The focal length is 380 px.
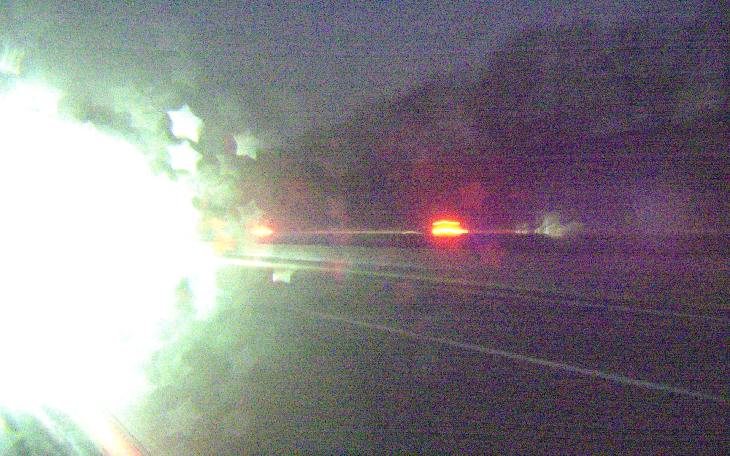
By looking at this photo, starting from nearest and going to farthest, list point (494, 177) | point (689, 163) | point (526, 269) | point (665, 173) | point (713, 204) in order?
point (526, 269)
point (713, 204)
point (665, 173)
point (689, 163)
point (494, 177)

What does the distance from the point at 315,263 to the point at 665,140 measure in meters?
35.0

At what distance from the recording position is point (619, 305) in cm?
708

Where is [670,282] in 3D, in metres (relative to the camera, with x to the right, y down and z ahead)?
(6.26, 1.09, 7.63)

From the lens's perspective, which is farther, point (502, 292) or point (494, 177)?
point (494, 177)

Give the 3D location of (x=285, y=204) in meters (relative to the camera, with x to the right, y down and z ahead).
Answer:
(-12.50, -3.61, 63.94)

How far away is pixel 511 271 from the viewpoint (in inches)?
384

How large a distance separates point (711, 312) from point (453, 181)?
51.5 m

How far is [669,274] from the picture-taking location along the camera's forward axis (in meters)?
7.62

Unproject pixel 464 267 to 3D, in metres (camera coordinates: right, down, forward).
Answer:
(2.95, 1.12, 10.69)

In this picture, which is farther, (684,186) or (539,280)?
(684,186)

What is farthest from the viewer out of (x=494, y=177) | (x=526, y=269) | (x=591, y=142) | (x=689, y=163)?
(x=494, y=177)

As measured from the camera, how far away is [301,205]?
65.2 metres

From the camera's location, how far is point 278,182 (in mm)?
78758

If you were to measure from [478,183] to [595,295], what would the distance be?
4535cm

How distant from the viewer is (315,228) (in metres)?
54.0

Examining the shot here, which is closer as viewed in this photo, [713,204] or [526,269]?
[526,269]

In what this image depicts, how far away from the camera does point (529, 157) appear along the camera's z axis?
50.4 m

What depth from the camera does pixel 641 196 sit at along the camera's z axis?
30.0m

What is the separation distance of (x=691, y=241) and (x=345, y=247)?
31.5ft

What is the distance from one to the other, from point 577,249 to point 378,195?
4644 cm

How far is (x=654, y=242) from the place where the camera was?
811 cm

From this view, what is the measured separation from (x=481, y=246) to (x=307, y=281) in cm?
541
